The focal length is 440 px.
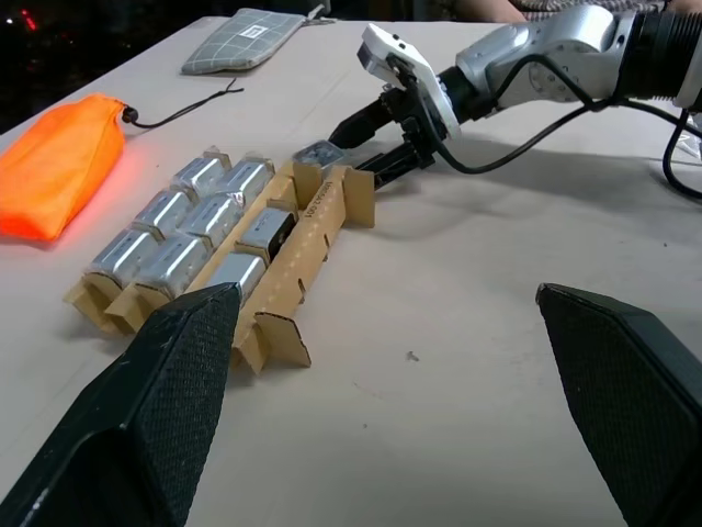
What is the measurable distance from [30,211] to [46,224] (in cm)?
1.6

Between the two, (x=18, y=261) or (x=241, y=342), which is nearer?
(x=241, y=342)

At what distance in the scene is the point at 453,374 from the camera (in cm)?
24.8

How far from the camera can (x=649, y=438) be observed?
0.066m

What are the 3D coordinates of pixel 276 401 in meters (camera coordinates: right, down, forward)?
(-0.043, 0.075, 0.251)

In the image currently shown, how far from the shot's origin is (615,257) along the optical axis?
0.296m

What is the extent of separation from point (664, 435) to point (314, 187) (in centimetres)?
30.8

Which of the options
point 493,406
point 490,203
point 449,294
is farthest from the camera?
point 490,203

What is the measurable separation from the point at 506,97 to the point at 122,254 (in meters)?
0.308

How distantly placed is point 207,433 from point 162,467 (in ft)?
0.060

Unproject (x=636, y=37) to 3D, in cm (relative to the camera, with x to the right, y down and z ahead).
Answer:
(18.8, -15.5, 28.3)

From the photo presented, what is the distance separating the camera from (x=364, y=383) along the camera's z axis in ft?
0.826

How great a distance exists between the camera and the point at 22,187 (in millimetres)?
372

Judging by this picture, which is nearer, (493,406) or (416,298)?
(493,406)

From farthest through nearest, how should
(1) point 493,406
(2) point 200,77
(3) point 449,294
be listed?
1. (2) point 200,77
2. (3) point 449,294
3. (1) point 493,406

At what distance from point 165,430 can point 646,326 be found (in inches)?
3.08

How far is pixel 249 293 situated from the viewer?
0.861 feet

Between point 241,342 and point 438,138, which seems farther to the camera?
point 438,138

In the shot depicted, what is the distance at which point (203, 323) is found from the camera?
0.081 m

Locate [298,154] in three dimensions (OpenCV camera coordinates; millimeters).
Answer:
(-47, -104, 386)

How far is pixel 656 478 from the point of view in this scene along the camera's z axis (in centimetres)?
6.4

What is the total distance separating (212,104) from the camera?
54.0 cm

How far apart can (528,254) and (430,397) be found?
0.433 ft
